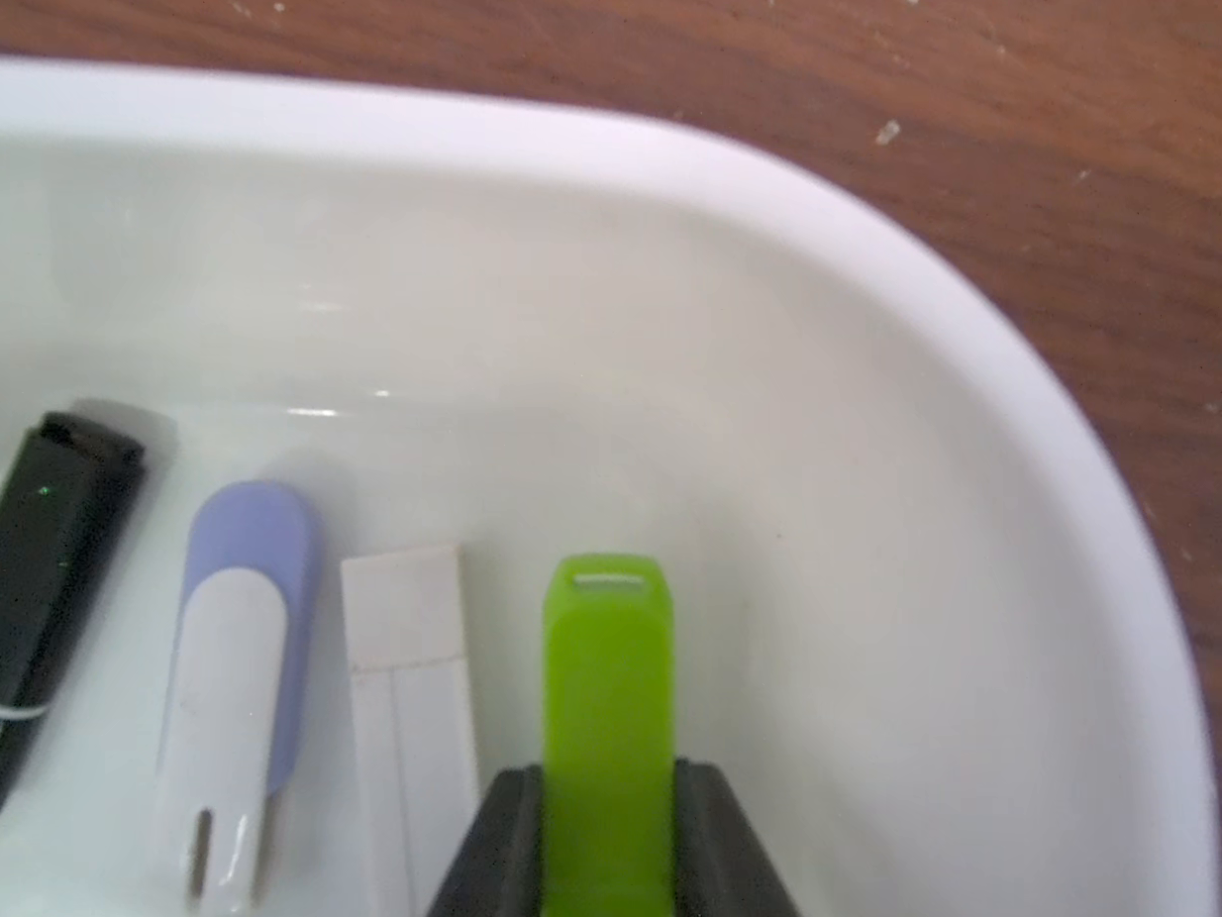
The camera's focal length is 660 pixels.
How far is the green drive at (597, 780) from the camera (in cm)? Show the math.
Physical size ≈ 1.6 cm
Endpoints: (545, 780), (671, 780)
Apparent size = 671 - 545 = 126 px
Depth = focal length · physical size / apparent size = 660 · 1.6 / 126 = 8.4 cm
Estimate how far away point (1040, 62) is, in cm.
13.4
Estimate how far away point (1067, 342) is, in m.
0.127
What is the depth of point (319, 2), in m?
0.129
